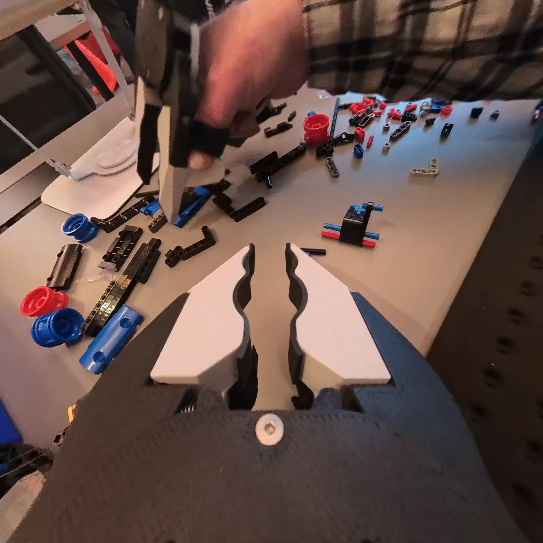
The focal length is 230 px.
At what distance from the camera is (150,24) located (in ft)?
0.534

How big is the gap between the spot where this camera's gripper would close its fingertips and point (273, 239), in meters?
0.076

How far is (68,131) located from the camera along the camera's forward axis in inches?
17.45

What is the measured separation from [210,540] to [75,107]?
5.002 ft

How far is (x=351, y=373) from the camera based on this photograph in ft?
0.210

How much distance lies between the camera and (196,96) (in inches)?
6.57

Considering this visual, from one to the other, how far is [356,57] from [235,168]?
6.38 inches

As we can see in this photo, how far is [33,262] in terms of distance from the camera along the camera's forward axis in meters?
0.280

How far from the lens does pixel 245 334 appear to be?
0.250 ft

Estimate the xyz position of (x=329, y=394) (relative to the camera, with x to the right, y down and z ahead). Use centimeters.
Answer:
(1.5, 3.2, 5.9)

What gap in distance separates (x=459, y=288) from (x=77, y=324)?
332mm

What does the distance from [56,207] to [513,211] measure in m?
0.512

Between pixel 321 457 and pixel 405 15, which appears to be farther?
pixel 405 15

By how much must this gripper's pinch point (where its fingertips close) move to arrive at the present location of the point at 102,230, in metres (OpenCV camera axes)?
(-0.209, -0.035, 0.130)

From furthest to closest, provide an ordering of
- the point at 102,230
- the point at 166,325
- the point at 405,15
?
the point at 102,230 > the point at 405,15 > the point at 166,325

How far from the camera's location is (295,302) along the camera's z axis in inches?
4.23

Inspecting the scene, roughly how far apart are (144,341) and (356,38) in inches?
9.33

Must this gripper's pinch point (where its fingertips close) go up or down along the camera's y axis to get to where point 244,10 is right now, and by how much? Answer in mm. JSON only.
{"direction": "up", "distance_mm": 169}

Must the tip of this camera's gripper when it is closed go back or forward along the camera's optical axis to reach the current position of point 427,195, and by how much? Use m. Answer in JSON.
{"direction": "forward", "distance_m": 0.062}

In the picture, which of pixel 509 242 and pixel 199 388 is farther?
pixel 509 242

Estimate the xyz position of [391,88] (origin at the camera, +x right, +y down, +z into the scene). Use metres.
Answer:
(0.104, -0.158, 0.197)

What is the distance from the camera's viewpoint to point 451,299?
168 millimetres

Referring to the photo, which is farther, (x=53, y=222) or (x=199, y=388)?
(x=53, y=222)

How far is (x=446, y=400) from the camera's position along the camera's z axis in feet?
0.190

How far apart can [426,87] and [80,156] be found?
1.624 feet

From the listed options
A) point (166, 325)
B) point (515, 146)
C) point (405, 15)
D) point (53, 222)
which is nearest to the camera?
point (166, 325)

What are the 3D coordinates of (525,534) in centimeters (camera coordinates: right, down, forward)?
(11.0, 11.4, 9.9)
